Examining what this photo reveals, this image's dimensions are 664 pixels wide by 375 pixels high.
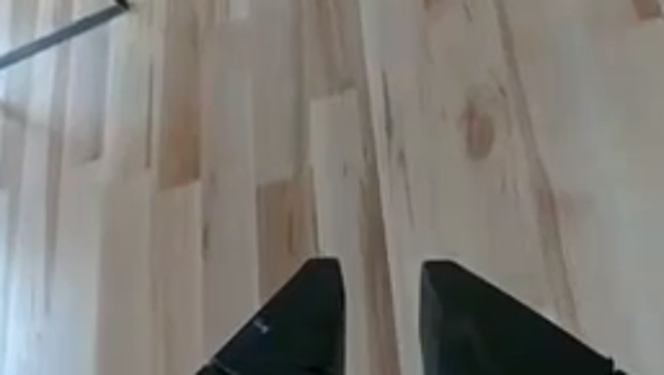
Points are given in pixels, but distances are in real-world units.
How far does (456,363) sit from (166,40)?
59.1 cm

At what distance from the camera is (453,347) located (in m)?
0.086

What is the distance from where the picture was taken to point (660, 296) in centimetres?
41.3

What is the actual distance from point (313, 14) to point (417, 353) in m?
0.251

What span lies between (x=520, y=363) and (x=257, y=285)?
1.493 ft

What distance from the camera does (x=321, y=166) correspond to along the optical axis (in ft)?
1.756

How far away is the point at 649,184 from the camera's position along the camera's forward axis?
17.09 inches

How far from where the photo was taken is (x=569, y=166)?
458 mm

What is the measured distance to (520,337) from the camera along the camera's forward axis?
83 millimetres

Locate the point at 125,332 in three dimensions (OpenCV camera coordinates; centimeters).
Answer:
(-13.9, 9.7, 56.0)

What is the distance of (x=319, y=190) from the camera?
0.528 m

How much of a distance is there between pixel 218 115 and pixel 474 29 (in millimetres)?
190

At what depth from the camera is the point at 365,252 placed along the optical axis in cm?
49.7

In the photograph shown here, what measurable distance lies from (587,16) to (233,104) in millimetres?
243

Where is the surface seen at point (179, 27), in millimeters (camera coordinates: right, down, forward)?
(-119, -124, 643)

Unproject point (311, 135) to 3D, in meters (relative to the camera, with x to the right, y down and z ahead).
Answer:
(-0.014, -0.034, 0.547)

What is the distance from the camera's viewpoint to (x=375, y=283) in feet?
1.600

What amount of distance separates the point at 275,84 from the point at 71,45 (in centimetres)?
22.2
